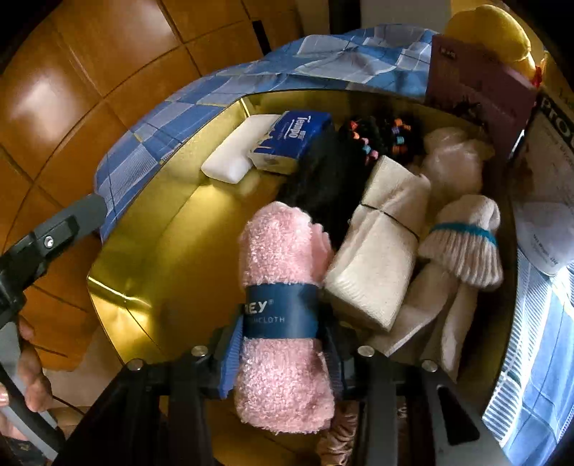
Estimate the camera's range to point (x=171, y=336). I need it in millimeters. Answer: Somewhere near 153 mm.
Estimate the camera's range to point (x=220, y=214). I need it in millimeters. Answer: Somewhere near 197 mm.
Estimate the camera's range to point (x=321, y=410). I need it in millimeters. Answer: Somewhere near 79 mm.
Estimate the camera's range to point (x=296, y=220). I need it in millimeters. Answer: Somewhere near 118 mm.
Estimate the camera's range to point (x=265, y=90). I need it in millimeters. Answer: Somewhere near 320 mm.
Estimate the camera's range to point (x=220, y=428). I need it in millimeters. Answer: Somewhere near 108 mm.
Camera distance of point (x=244, y=244), in millimeters? Answer: It's about 121 mm away.
I'm wondering how far point (x=171, y=336) is from point (x=296, y=220). I need it in millimeters. Answer: Somewhere around 134 mm.
